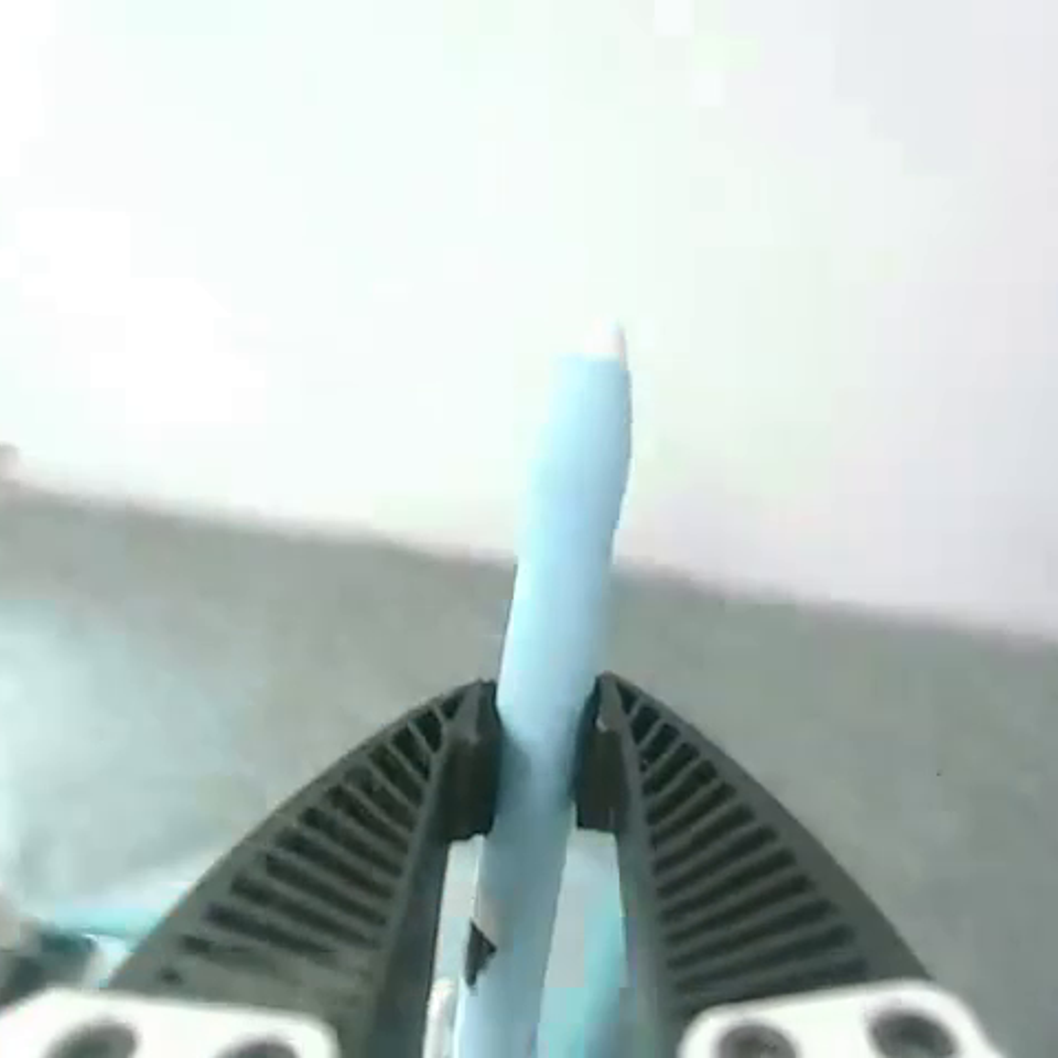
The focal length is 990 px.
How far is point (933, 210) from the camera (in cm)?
38.3
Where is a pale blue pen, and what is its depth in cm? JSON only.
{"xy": [552, 655], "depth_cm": 12.3}
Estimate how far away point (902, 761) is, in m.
0.428
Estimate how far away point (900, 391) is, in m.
0.430
